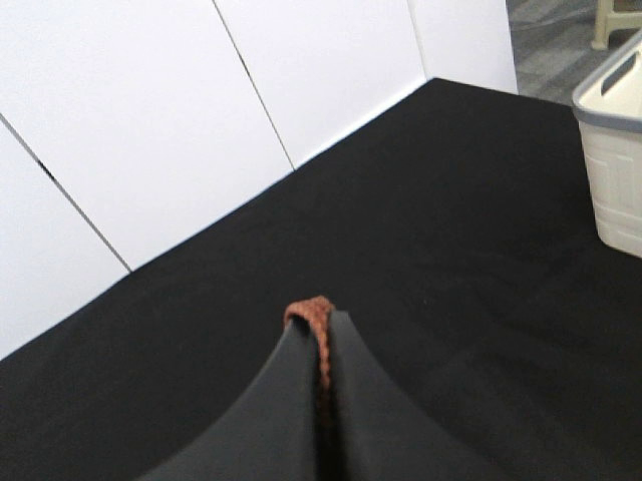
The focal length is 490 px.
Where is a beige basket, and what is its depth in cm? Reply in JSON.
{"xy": [612, 150], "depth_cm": 55.2}
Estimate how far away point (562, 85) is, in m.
2.169
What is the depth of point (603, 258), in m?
0.629
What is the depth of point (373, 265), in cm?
76.9
